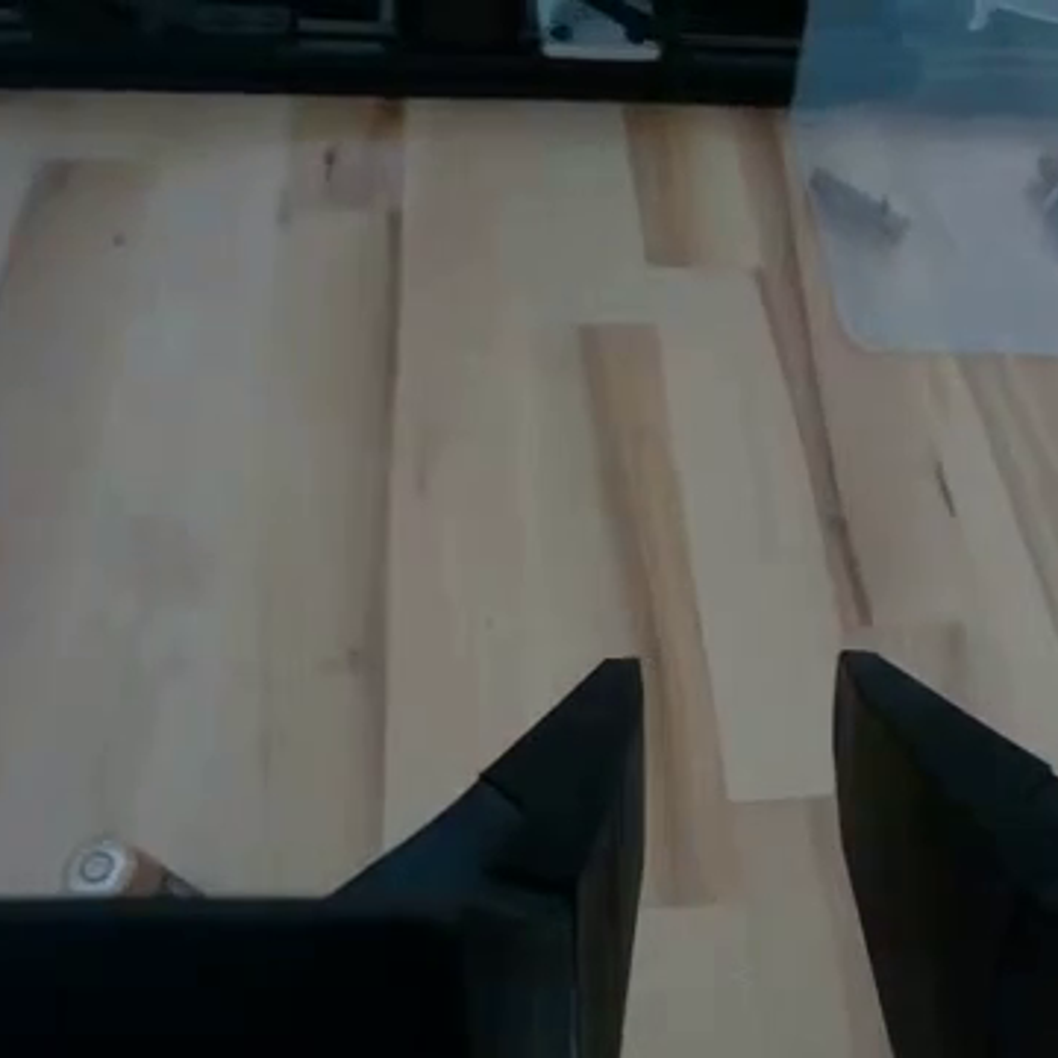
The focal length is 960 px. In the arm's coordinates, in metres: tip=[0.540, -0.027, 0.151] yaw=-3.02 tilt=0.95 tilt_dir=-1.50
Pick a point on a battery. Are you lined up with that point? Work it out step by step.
Battery: pixel (113, 868)
Where the gripper would land if it went straight down: (623, 951)
Gap right in the image: about -0.106 m
Gap up in the image: about 0.004 m
Image right, in the arm's axes = (cos(yaw), sin(yaw)) = (cos(-3.02), sin(-3.02)) = (-0.993, -0.121)
Image up, in the arm's axes = (-sin(yaw), cos(yaw)) = (0.121, -0.993)
Move = gap right * image right + gap up * image up = -0.106 * (-0.993, -0.121) + 0.004 * (0.121, -0.993) = (0.106, 0.009) m
New position = tip + move = (0.540, -0.027) + (0.106, 0.009) = (0.646, -0.018) m
Distance to move = sqrt(0.106^2 + 0.009^2) = 0.106 m
Lined up (within 0.02 m)? 0.106 >= 0.02, so no
